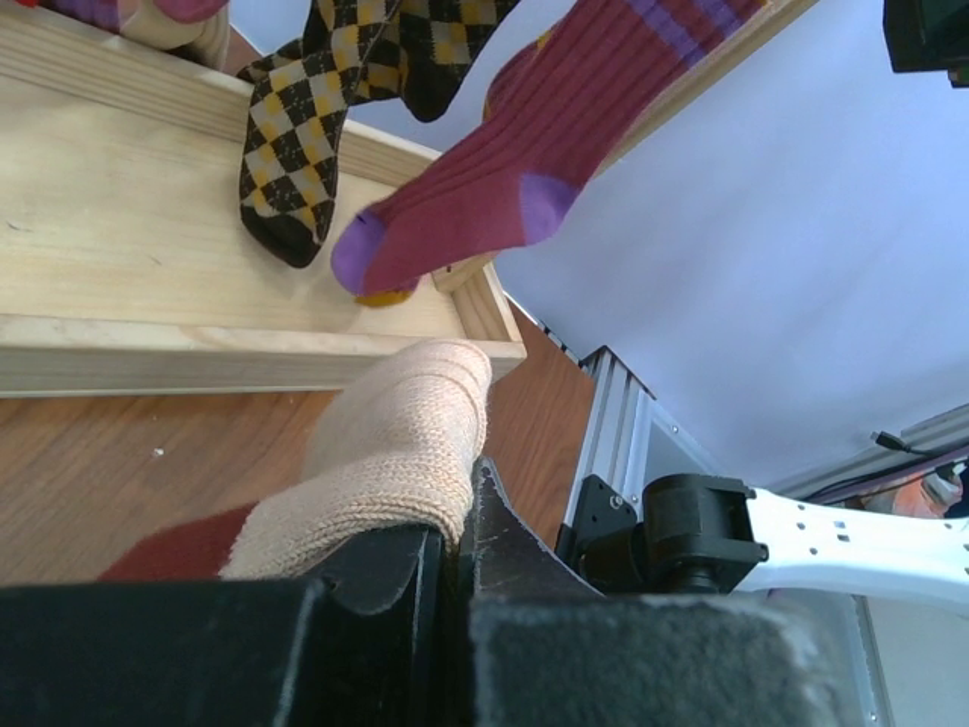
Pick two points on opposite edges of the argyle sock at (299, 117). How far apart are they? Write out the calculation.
Actual span ≈ 6.6 cm
Edges: (250, 102), (341, 131)
Span in pixels = √((341 − 250)² + (131 − 102)²) = 96 px
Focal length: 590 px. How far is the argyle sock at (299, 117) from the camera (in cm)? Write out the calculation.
Depth = focal length × actual span / span in pixels = 590 × 6.6 / 96 = 40.6 cm
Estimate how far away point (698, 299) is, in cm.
65.3
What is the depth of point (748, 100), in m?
0.52
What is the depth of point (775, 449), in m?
0.74
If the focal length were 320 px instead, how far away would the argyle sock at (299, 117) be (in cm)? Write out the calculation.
Depth = focal length × actual span / span in pixels = 320 × 6.6 / 96 = 22.0 cm
